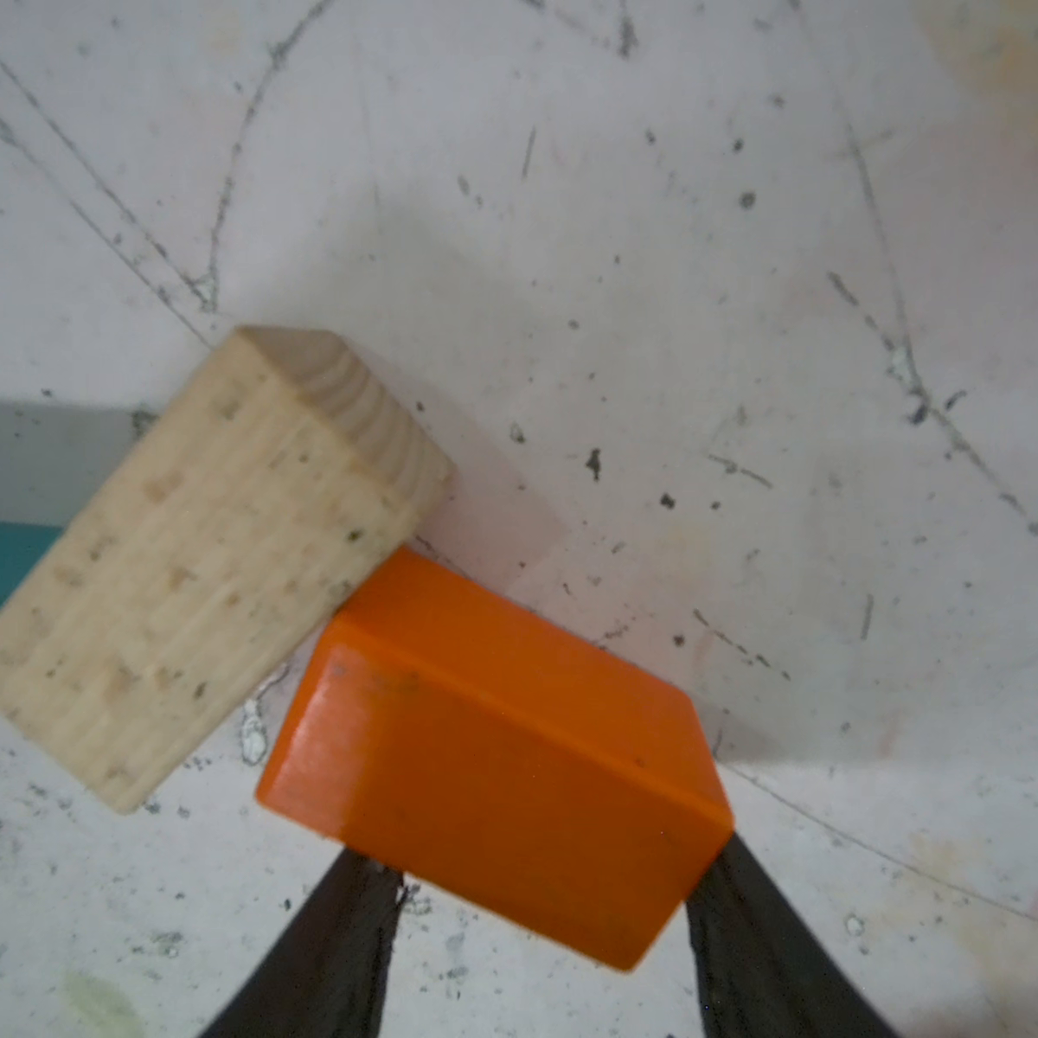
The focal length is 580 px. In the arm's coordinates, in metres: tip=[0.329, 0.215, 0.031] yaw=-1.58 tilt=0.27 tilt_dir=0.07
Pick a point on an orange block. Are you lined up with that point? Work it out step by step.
Orange block: at (495, 746)
Spot straight below the gripper: (538, 843)
Offset right in the image ~ -0.005 m
Offset up in the image ~ 0.025 m
Image right, in the arm's axes = (cos(yaw), sin(yaw)) = (cos(-1.58), sin(-1.58)) = (-0.009, -1.000)
Image up, in the arm's axes = (-sin(yaw), cos(yaw)) = (1.000, -0.009)
Move = offset right * image right + offset up * image up = -0.005 * (-0.009, -1.000) + 0.025 * (1.000, -0.009) = (0.025, 0.005) m
Goal = tip + move = (0.329, 0.215) + (0.025, 0.005) = (0.354, 0.220) m
Length of the move = sqrt(0.025**2 + 0.005**2) = 0.025 m
Lined up (within 0.02 m)? 0.025 >= 0.02, so no
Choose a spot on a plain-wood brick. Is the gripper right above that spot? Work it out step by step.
Plain-wood brick: at (198, 574)
Spot straight below the gripper: (538, 843)
Offset right in the image ~ -0.041 m
Offset up in the image ~ 0.047 m
Image right, in the arm's axes = (cos(yaw), sin(yaw)) = (cos(-1.58), sin(-1.58)) = (-0.009, -1.000)
Image up, in the arm's axes = (-sin(yaw), cos(yaw)) = (1.000, -0.009)
Move = offset right * image right + offset up * image up = -0.041 * (-0.009, -1.000) + 0.047 * (1.000, -0.009) = (0.047, 0.041) m
Goal = tip + move = (0.329, 0.215) + (0.047, 0.041) = (0.376, 0.256) m
Length of the move = sqrt(0.047**2 + 0.041**2) = 0.062 m
Lined up (within 0.02 m)? 0.062 >= 0.02, so no
